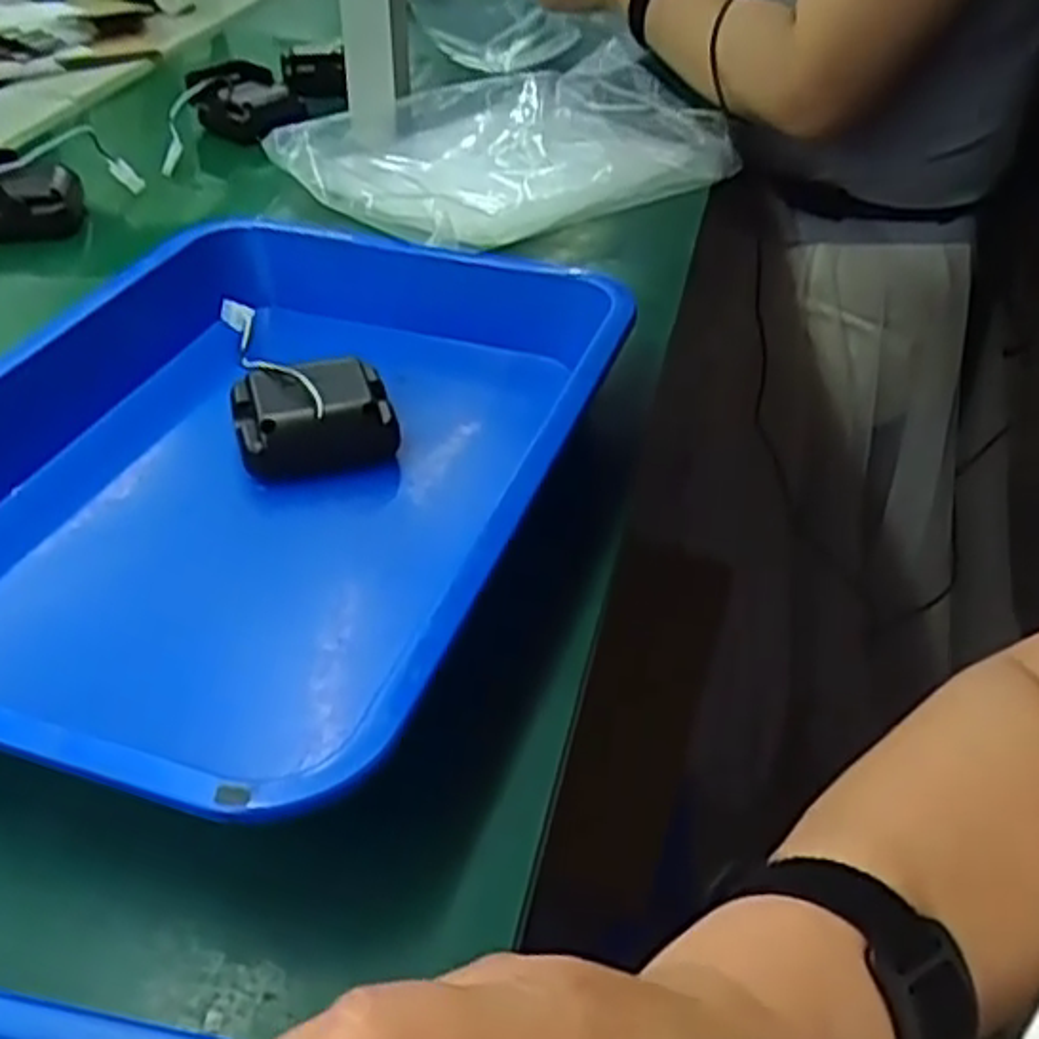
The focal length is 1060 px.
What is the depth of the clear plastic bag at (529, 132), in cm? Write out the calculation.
Opposite edges: (335, 211), (711, 111)
True size ≈ 28.4 cm
Size in pixels = √((711 − 335)² + (211 − 111)²) = 389 px
Distance = focal length × true size / size in pixels = 1060 × 28.4 / 389 = 77.4 cm
